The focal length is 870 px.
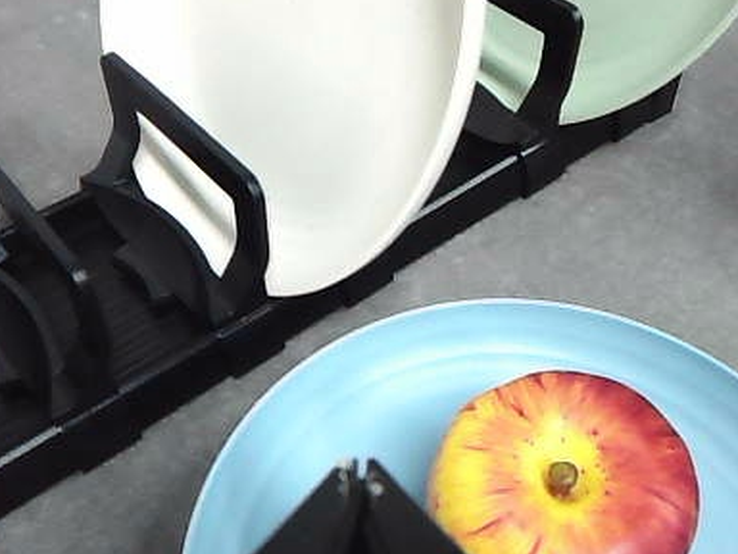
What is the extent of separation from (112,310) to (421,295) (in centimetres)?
12.3

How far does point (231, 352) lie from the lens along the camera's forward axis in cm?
31.9

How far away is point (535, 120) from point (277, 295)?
0.140 meters

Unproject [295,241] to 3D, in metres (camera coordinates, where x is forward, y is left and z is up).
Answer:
(0.320, 0.027, 0.013)

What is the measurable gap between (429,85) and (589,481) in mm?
126

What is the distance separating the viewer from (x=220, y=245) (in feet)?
1.121

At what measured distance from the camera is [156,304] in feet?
1.106

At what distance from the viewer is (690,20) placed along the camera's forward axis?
346 mm

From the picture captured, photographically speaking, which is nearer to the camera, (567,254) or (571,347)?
(571,347)

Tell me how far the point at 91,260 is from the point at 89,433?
9.4 centimetres

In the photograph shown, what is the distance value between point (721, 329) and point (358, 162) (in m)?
0.154

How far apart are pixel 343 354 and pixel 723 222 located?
0.182m

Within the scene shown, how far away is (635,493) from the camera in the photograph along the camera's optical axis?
9.00 inches

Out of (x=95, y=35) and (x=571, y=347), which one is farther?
(x=95, y=35)

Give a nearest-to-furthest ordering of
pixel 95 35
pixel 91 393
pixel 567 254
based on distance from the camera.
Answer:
pixel 91 393 < pixel 567 254 < pixel 95 35

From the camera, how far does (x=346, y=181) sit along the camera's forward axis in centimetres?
30.7

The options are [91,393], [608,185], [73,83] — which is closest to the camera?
[91,393]

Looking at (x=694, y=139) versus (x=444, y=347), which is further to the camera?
(x=694, y=139)

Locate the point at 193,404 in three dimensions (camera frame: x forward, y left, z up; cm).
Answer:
(32.2, 6.5, -4.8)

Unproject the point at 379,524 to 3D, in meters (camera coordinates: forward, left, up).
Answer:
(0.106, -0.001, -0.030)

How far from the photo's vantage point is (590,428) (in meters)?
0.240

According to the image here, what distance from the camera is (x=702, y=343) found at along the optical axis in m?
0.331

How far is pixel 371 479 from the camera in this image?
121 mm
